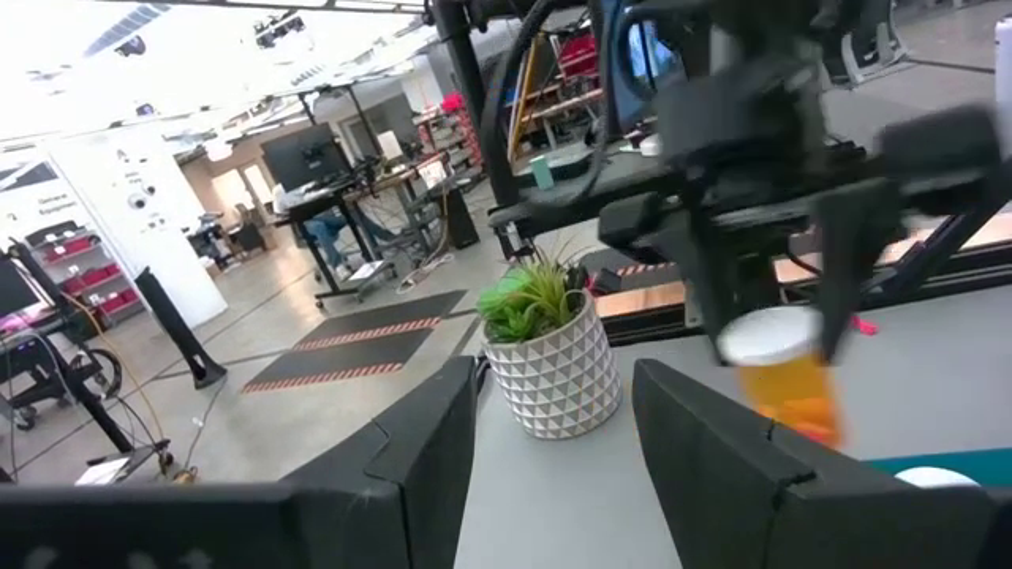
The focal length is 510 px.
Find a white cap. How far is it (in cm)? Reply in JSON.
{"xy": [770, 337], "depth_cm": 24.5}
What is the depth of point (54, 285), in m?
2.503
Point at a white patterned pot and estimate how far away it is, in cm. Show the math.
Pixel: (557, 372)
Opposite edges: (508, 400), (610, 349)
Size in pixels = √((610 - 508)² + (400 - 349)²) = 114 px
True size ≈ 12.0 cm
Depth = focal length · true size / size in pixels = 510 · 12.0 / 114 = 53.7 cm
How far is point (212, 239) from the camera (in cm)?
517.5
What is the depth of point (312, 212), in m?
3.710
